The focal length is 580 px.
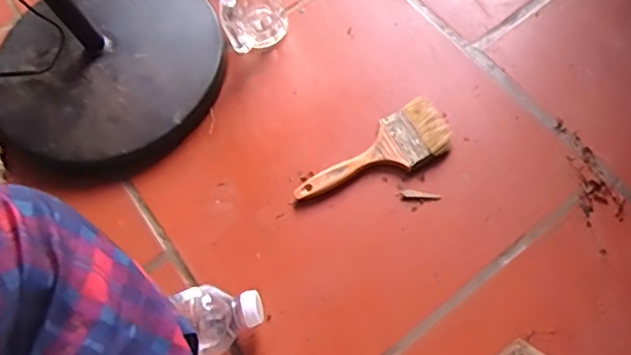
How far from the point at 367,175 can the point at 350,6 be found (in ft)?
0.80

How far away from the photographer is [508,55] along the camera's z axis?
2.169 ft

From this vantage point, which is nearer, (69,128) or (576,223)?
(576,223)

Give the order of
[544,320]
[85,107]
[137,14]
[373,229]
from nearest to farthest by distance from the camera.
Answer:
[544,320]
[373,229]
[85,107]
[137,14]

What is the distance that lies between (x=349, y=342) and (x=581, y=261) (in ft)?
0.79

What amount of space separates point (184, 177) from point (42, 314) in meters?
0.24

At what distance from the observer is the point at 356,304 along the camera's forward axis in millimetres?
574

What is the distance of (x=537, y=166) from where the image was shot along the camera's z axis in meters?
0.59

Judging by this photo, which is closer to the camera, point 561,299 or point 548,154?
point 561,299

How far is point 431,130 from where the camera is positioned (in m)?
0.62

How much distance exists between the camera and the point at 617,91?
637mm

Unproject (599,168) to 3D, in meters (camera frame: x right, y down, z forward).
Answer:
(0.302, -0.009, 0.585)

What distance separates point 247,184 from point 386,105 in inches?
7.02

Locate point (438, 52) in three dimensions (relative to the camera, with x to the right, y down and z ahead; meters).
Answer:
(0.149, -0.151, 0.678)

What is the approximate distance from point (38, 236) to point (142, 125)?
244 millimetres

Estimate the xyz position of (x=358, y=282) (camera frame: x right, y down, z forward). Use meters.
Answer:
(0.045, 0.106, 0.583)

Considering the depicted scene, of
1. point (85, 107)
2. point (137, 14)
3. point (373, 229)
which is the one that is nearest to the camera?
point (373, 229)

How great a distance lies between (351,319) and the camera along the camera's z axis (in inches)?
22.45

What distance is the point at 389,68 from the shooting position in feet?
2.21

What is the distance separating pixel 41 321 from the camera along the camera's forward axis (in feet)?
1.45

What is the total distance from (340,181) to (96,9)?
36.9cm

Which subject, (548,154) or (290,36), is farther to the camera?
(290,36)

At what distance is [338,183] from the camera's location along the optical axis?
0.62 metres
